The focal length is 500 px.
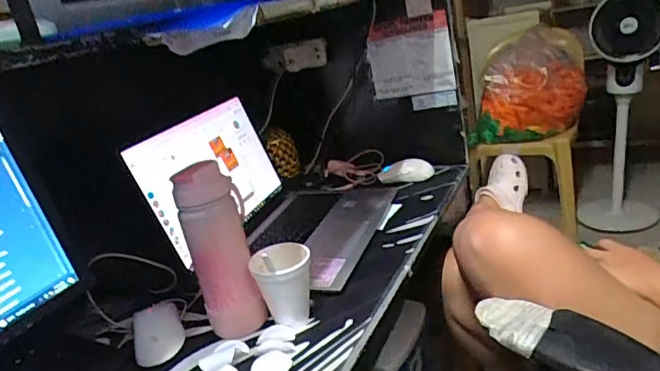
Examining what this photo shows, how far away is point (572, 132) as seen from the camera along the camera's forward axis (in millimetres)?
1864

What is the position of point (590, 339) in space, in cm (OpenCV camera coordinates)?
(28.8, 17.0, 55.3)

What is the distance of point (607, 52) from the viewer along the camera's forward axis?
1.70 meters

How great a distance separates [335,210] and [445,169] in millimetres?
268

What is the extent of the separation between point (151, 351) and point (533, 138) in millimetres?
1593

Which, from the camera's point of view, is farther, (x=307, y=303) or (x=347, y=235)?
(x=347, y=235)

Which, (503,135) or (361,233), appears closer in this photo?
(361,233)

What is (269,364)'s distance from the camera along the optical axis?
582mm

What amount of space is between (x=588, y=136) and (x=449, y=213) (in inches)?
72.89

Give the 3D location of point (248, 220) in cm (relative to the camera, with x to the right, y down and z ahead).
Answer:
(-15.7, 6.7, 96.1)

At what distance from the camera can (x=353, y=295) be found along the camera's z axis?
679 millimetres

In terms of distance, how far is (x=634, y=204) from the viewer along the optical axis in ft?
6.48

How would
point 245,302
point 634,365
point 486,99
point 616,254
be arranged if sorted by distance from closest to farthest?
point 634,365
point 245,302
point 616,254
point 486,99

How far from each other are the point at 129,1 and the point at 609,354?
0.71 meters

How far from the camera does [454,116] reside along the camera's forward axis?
3.477 ft

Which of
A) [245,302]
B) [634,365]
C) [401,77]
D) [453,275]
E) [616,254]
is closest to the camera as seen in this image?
[634,365]

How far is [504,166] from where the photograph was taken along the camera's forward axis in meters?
1.07

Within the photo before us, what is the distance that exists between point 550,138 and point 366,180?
108.1 cm

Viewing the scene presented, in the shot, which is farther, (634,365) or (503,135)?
(503,135)

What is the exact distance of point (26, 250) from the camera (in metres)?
0.63

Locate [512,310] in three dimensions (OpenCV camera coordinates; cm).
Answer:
(23.1, 15.8, 63.1)

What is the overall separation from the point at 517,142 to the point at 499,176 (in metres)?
0.85

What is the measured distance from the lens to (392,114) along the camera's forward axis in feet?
3.65
